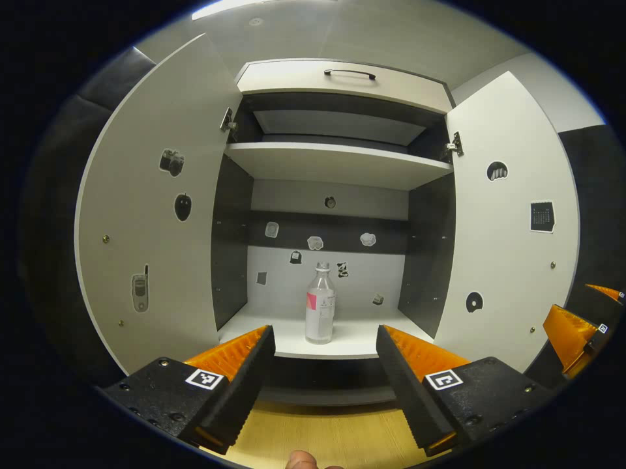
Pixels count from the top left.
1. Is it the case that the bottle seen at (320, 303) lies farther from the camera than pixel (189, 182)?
yep
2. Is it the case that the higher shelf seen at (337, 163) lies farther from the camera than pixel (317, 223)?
nope
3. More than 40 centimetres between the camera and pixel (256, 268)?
yep
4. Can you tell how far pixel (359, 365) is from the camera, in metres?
approximately 0.494 metres
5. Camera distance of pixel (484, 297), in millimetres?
approximately 229 millimetres
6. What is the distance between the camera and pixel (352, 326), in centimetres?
approximately 48.5 centimetres
